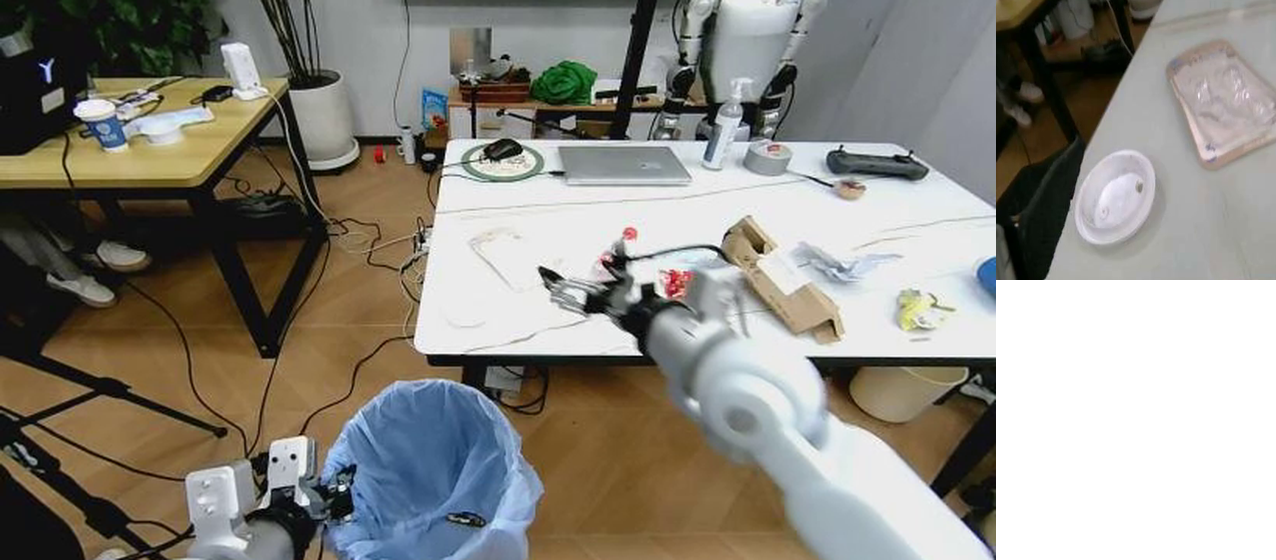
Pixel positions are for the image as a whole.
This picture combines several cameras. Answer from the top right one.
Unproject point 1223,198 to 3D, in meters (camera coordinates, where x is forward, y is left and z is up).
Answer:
(0.248, -0.091, -0.045)

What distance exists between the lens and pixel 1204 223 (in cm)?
24.0

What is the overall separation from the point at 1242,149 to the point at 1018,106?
194.9 centimetres

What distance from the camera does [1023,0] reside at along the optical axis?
1059 millimetres

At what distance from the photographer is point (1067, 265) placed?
26.5cm

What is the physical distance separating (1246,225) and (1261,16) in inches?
12.28

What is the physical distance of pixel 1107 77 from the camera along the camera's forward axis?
2.00 m

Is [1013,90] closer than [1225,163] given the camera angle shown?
No

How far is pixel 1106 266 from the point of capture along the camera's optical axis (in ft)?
0.82

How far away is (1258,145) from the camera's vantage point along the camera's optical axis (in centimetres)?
26.8

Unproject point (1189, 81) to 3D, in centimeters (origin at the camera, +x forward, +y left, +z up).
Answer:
(37.2, -8.2, 6.7)

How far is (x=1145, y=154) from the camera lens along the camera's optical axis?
0.32 meters

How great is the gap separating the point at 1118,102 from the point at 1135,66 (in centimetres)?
7.6

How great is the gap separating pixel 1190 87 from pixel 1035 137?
1.71m

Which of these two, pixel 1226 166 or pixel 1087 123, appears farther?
pixel 1087 123

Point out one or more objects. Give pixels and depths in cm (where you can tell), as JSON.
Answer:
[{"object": "white round lid", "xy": [1115, 207], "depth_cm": 28.7}, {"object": "clear plastic tray", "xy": [1229, 105]}]

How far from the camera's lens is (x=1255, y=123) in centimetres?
28.7

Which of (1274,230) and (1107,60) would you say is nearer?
(1274,230)
